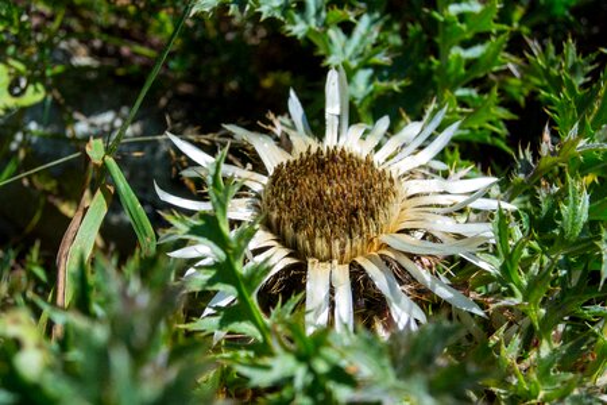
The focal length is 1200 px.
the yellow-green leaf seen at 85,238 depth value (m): 0.331
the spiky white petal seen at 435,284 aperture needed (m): 0.004
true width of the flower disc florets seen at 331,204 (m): 0.037
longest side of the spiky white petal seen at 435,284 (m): 0.032
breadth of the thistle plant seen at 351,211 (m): 0.093
